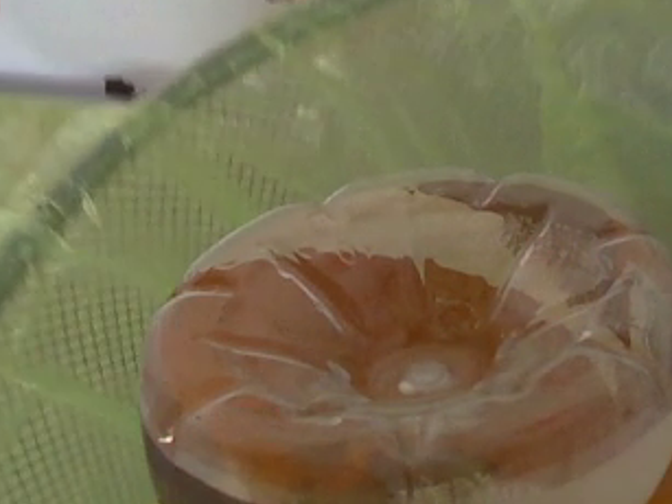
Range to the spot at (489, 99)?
That's 0.202 metres.
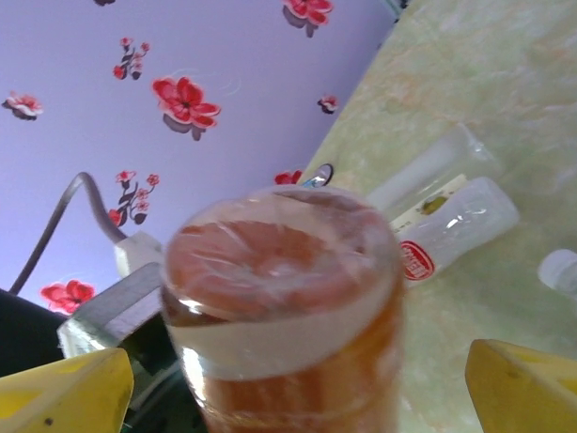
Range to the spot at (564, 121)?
That's 0.345 metres.
